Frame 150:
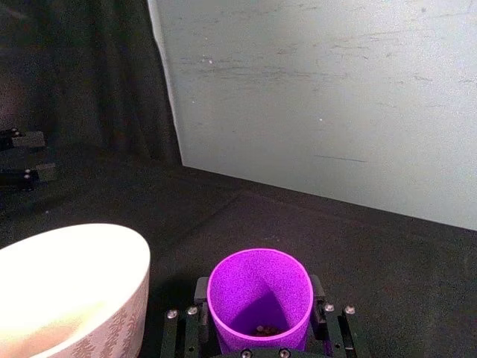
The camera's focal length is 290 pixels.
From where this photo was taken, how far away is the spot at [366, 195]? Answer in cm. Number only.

69.7

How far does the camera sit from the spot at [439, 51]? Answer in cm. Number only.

51.7

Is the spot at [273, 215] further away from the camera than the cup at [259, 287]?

yes

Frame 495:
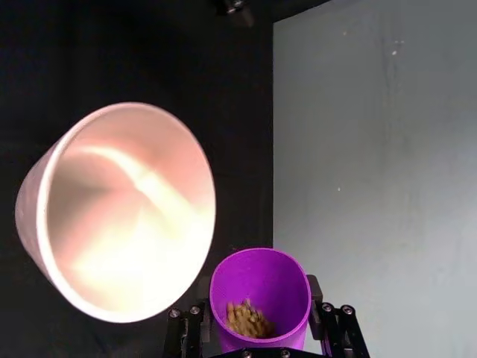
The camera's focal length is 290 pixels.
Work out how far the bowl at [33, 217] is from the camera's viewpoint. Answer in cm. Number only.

13.9

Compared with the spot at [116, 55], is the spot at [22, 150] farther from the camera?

no

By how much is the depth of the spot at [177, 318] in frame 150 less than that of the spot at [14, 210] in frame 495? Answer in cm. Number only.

5.5

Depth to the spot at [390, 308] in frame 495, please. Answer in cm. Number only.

65.3

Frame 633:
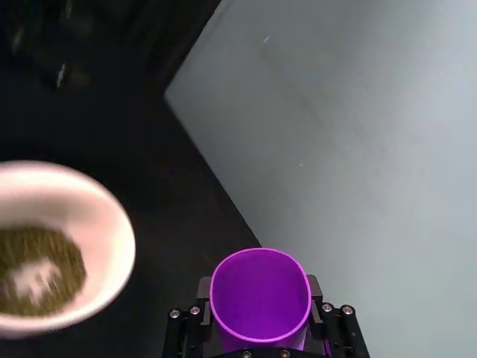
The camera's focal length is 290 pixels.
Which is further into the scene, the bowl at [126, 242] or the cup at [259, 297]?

bowl

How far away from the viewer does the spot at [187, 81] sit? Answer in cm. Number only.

95.3

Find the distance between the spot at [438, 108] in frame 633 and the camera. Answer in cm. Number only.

58.5

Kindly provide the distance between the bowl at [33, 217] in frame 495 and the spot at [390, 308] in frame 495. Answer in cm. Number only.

72.9

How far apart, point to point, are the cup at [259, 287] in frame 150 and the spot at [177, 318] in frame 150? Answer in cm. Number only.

5.1

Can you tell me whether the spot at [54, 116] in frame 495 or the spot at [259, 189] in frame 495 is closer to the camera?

spot at [54, 116] in frame 495

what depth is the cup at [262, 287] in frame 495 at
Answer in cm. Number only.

16.9

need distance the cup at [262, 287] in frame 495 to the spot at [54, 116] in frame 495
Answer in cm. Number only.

18.9

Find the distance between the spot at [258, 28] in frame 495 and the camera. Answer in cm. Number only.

48.3

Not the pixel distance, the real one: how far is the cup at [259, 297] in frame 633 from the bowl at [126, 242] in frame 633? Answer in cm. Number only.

14.7

